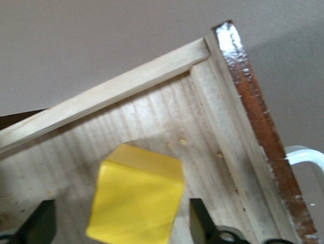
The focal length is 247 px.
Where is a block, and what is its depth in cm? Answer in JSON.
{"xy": [137, 200], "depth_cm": 13.6}
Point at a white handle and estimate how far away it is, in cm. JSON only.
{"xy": [316, 159], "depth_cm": 14.1}
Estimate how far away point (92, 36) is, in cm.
30.5
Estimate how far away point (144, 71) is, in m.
0.13
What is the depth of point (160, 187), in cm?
13.3
